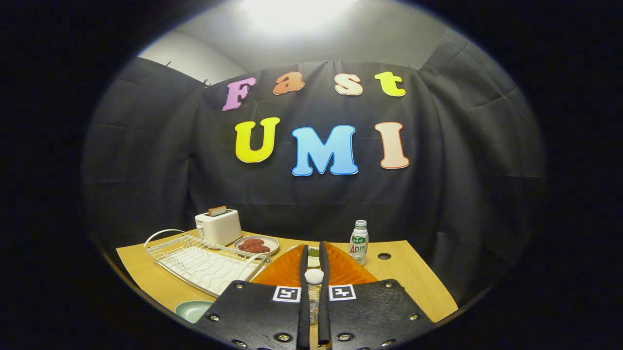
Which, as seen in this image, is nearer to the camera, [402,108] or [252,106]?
[402,108]

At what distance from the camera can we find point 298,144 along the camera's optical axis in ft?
2.754

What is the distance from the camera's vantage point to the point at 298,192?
843 mm

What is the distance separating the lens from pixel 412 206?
749 millimetres

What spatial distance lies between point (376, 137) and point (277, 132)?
552 millimetres

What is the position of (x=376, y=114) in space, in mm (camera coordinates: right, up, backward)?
(338, 433, -781)

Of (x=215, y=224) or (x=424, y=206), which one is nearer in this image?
(x=215, y=224)

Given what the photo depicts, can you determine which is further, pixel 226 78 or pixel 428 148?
pixel 226 78

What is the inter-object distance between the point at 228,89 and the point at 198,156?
63.2 centimetres

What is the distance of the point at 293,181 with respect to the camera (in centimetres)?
84.5

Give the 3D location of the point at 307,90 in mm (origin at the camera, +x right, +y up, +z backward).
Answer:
(-56, 649, -836)

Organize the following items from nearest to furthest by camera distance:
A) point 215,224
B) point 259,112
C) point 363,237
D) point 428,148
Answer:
point 363,237, point 215,224, point 428,148, point 259,112

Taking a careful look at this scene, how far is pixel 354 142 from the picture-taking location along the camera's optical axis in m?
0.799

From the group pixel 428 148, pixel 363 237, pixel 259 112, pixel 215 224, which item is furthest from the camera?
pixel 259 112

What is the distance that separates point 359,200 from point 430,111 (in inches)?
29.57

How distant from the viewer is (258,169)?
2.844ft

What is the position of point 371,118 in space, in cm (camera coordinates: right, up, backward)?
(30.3, 39.8, -78.6)

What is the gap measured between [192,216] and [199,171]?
1.315 feet

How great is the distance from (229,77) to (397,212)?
68.15 inches

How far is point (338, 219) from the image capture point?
81.7cm

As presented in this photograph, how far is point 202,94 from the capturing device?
2.912ft

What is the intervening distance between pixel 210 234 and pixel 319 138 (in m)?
0.747

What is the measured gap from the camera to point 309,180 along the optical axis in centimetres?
83.5
